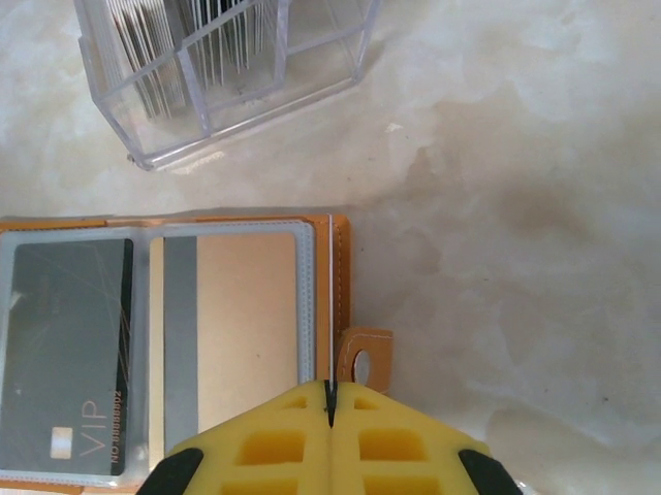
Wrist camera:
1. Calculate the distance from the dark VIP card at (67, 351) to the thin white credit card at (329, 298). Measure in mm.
105 millimeters.
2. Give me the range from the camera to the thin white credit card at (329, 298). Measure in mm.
134 millimeters.
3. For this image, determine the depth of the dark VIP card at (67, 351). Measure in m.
0.154 meters.
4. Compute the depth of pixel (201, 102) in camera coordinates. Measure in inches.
5.4 inches.
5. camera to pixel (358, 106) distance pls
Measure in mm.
152 millimeters.
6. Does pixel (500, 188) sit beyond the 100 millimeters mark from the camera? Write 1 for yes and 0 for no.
1
